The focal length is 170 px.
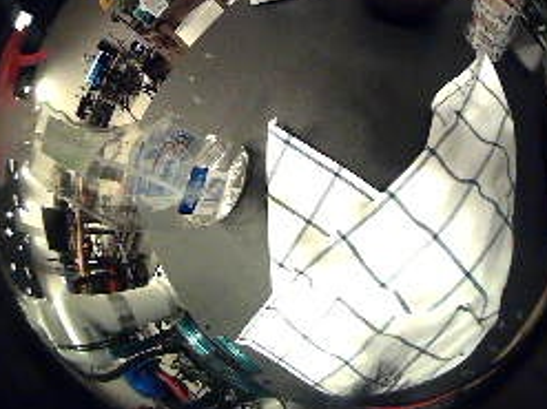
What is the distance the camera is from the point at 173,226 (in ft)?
0.523

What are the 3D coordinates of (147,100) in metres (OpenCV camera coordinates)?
(-2.164, -1.532, 1.982)

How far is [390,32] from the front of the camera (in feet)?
0.350

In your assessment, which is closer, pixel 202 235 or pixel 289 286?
pixel 289 286

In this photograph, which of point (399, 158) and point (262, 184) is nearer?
point (399, 158)

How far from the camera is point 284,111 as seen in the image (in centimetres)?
18.1

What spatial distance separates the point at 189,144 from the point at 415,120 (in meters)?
0.219

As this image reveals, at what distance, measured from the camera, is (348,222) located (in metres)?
0.141

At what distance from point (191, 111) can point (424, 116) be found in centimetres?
36.2

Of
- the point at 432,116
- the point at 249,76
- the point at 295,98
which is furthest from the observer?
the point at 249,76

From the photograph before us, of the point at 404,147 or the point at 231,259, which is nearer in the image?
the point at 404,147

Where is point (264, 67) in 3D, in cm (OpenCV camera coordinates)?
(-1.6, -20.1, 19.2)

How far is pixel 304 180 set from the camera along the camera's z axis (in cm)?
15.7

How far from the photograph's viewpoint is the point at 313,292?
157 millimetres

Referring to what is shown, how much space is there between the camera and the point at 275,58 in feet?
0.603

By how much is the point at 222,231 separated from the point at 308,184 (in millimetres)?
134

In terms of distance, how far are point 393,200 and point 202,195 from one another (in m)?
0.166

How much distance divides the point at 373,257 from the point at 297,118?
0.539 ft

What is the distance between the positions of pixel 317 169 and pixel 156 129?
145mm

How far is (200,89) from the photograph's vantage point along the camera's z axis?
0.255 meters

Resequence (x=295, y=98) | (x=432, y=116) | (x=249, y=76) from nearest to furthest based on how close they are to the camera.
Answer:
1. (x=432, y=116)
2. (x=295, y=98)
3. (x=249, y=76)

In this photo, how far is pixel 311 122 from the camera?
168 millimetres

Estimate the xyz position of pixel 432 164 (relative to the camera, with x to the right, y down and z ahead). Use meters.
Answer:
(0.135, -0.023, 0.102)
